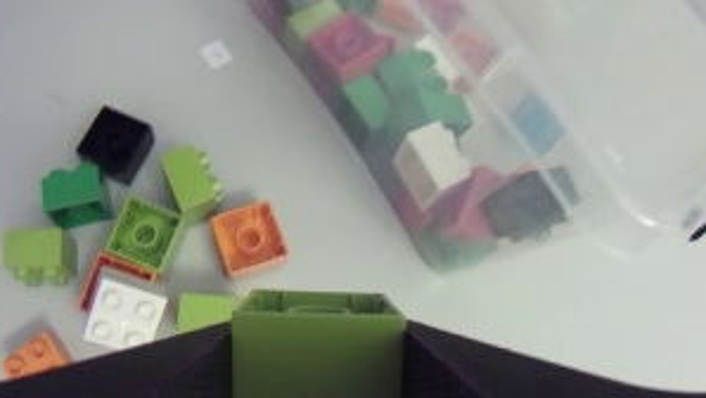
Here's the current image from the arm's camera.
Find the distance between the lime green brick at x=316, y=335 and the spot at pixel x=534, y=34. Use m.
approx. 0.29 meters
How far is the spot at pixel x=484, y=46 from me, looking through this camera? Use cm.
approx. 14 centimeters
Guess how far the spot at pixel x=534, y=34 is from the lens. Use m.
approx. 0.33 meters
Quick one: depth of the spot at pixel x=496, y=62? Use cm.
approx. 14 centimeters
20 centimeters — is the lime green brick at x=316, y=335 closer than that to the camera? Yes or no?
yes
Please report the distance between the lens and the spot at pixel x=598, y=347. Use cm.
approx. 30 centimeters
